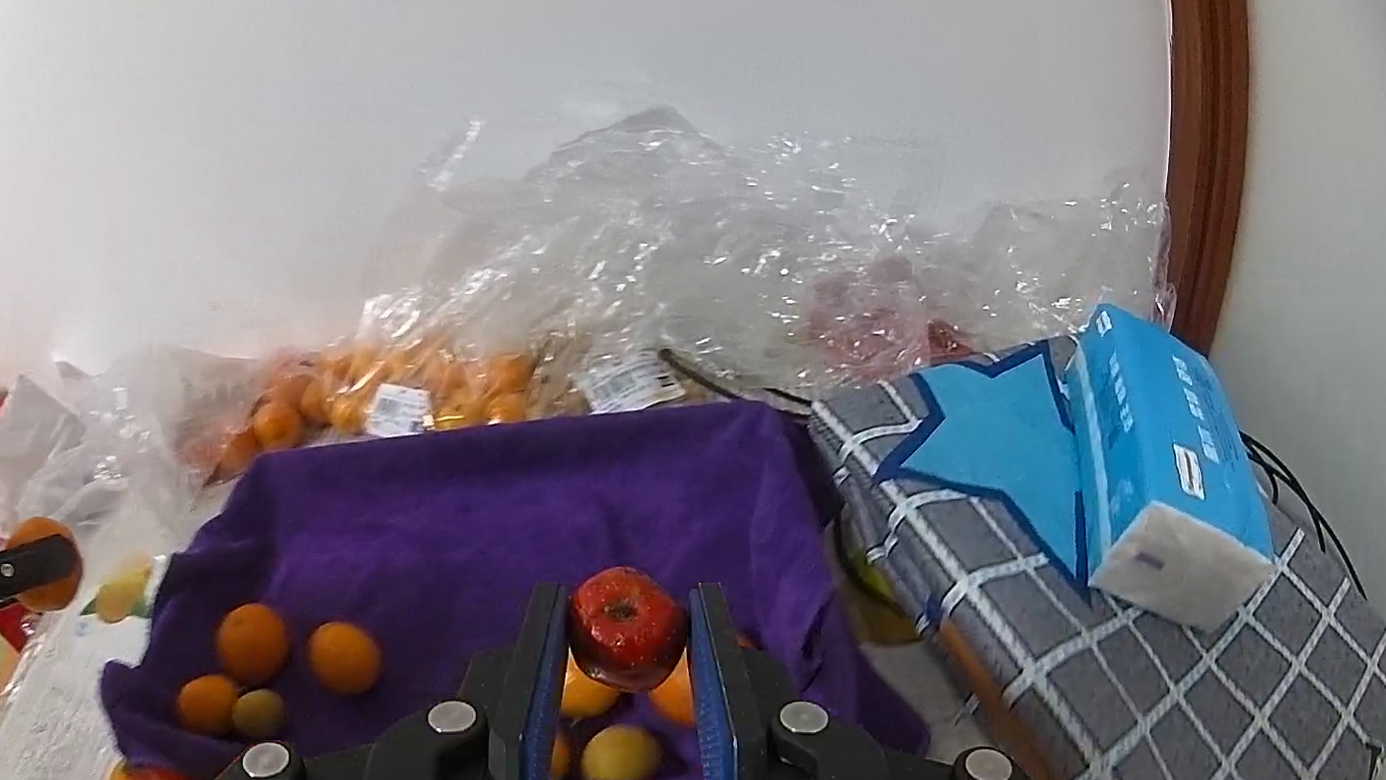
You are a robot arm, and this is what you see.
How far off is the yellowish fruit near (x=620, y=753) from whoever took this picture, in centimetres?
19.3 centimetres.
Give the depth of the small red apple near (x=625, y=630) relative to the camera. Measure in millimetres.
109 millimetres.
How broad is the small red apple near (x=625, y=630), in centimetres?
2.4 centimetres.
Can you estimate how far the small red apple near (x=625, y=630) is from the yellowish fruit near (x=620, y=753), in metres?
0.112 metres.
